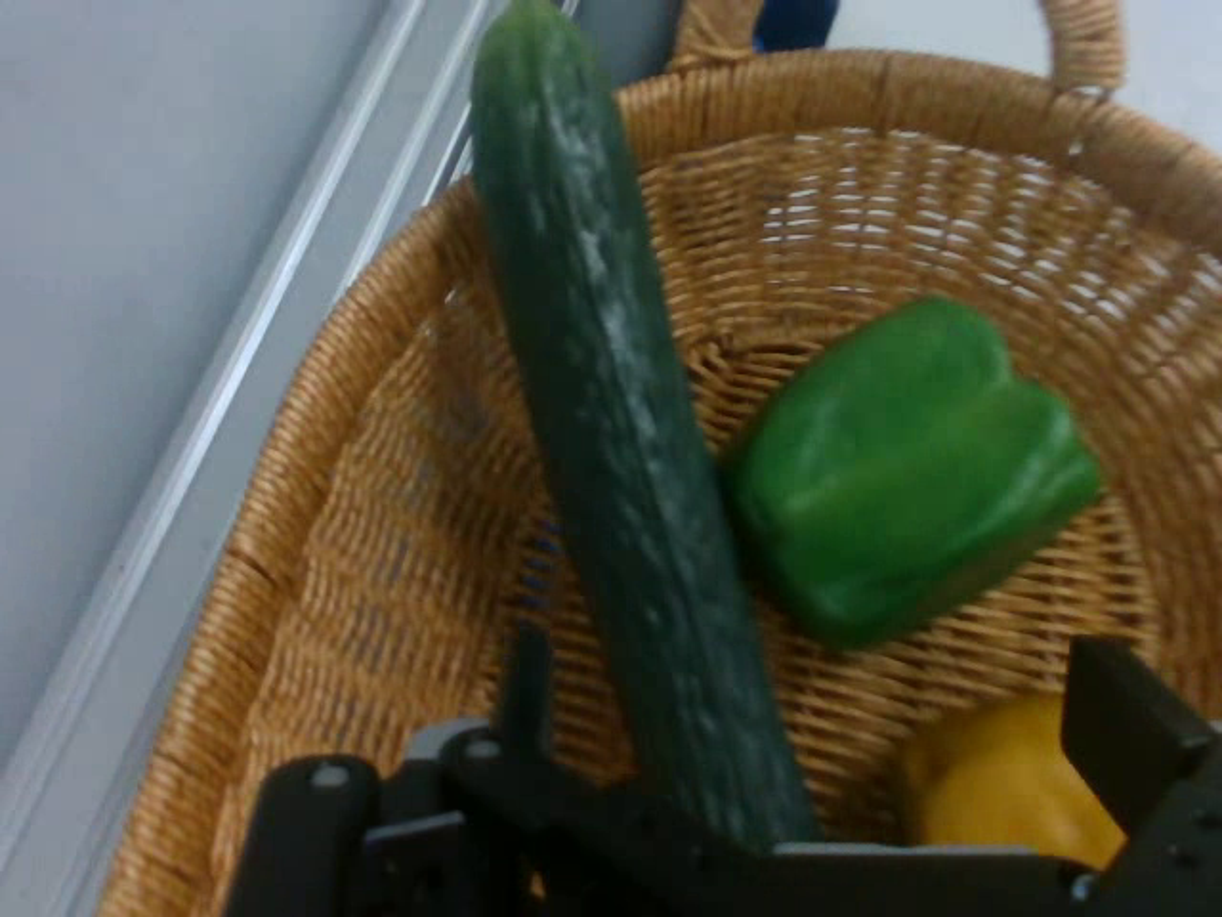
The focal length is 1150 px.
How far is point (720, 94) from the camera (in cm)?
30.1
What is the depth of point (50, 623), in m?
0.391
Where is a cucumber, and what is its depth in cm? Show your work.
Location: (631, 472)
Opposite edges: (543, 453), (694, 411)
Apparent span = √((694 - 543)² + (453 - 411)²) = 157 px
Physical span ≈ 3.5 cm
Depth = focal length × physical span / apparent span = 1150 × 3.5 / 157 = 25.6 cm
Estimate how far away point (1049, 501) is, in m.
0.248
